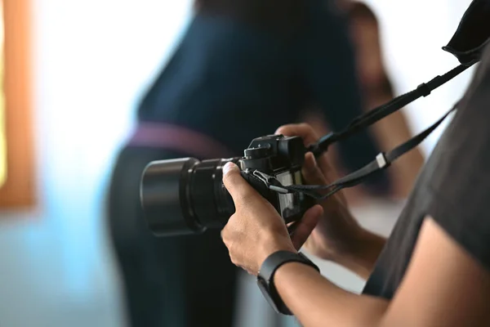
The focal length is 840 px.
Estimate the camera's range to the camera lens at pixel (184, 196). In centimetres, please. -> 105.2 cm
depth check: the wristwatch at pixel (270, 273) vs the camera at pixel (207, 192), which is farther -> the camera
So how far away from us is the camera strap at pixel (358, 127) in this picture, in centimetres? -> 105.2 cm
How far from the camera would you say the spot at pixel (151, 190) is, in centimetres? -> 106.0 cm
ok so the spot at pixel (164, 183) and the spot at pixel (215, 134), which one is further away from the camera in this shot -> the spot at pixel (215, 134)
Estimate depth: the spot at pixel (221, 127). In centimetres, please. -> 137.7 cm
